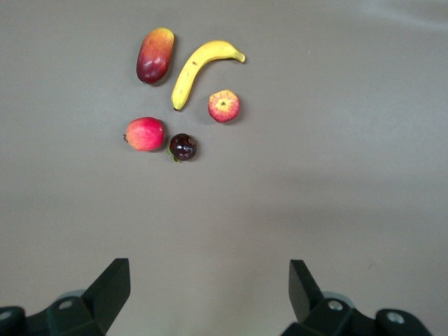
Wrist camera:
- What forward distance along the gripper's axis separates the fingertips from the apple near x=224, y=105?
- About 41.3 centimeters along the axis.
